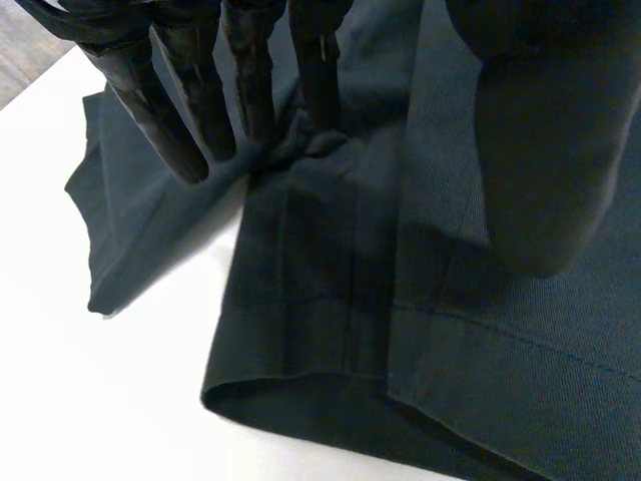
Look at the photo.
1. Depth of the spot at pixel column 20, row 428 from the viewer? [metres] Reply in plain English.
Estimated at 0.233 m.
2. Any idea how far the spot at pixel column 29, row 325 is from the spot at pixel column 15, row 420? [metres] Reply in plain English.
The distance is about 0.069 m.
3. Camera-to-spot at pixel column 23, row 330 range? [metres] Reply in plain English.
The spot at pixel column 23, row 330 sits about 0.279 m away.
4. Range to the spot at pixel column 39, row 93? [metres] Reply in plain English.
About 0.543 m.
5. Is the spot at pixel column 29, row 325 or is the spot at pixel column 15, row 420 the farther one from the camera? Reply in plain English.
The spot at pixel column 29, row 325, it's more distant.
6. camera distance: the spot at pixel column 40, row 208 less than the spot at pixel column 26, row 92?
Yes
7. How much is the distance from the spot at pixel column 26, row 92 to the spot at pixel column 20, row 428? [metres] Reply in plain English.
They're about 0.525 m apart.
